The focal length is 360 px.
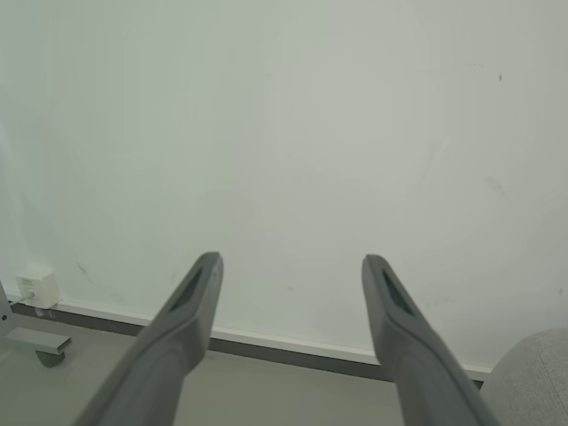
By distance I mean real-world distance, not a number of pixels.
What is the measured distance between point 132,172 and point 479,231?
2.227 feet

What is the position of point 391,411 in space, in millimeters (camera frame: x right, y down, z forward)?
(211, 392, 656)

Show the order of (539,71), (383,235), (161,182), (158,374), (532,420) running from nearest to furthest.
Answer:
(158,374)
(532,420)
(539,71)
(383,235)
(161,182)

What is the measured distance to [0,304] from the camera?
79.9 cm

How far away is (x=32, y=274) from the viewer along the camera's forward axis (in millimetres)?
910

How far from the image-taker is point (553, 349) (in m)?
0.347

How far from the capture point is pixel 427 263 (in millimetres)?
627

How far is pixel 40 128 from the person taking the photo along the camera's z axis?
2.602ft

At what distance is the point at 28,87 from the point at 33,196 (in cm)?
25.3

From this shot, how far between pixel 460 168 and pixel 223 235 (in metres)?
0.462

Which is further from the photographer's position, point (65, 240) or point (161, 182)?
point (65, 240)

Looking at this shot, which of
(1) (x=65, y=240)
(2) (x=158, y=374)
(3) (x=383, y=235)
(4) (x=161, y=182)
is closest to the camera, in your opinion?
(2) (x=158, y=374)

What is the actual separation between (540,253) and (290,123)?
477 mm

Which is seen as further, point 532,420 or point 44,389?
point 44,389

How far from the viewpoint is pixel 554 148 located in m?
0.514

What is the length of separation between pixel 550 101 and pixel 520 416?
432 millimetres

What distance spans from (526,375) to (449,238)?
0.951 feet

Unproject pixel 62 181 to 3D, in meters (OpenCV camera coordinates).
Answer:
(-0.504, -0.070, 0.819)

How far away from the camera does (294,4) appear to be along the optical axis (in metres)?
0.567

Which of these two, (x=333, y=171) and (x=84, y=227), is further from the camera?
(x=84, y=227)

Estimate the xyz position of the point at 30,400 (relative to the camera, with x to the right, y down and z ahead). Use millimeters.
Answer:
(-544, 399, 722)

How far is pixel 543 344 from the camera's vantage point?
1.181 ft

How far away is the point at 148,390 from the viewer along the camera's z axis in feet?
0.212
